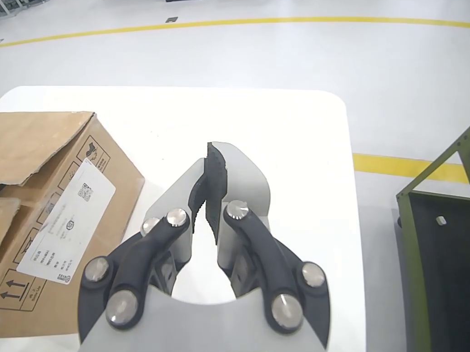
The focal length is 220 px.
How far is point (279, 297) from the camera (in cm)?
5.8
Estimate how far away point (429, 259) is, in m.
0.631
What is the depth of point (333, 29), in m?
1.680
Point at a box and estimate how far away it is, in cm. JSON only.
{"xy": [10, 165], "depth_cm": 22.3}
